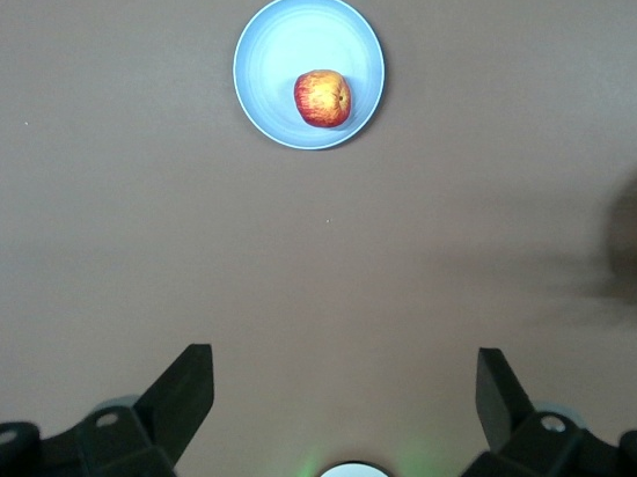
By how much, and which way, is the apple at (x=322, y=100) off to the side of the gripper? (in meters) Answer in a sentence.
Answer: The lateral offset of the apple at (x=322, y=100) from the gripper fingertips is 0.053 m left.
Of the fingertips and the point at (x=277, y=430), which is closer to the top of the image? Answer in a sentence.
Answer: The fingertips are closer to the top edge than the point at (x=277, y=430).
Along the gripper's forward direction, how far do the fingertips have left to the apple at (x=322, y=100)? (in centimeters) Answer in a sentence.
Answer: Moving straight along its axis, the tool tip reaches the level of the apple at (x=322, y=100) after 39.5 cm.
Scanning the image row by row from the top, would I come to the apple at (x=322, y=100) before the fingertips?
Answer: Yes.
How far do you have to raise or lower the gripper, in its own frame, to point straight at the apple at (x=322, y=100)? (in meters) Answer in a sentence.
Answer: For the arm to point straight at the apple at (x=322, y=100), its up/down shift in the gripper's own frame is 0.154 m up.
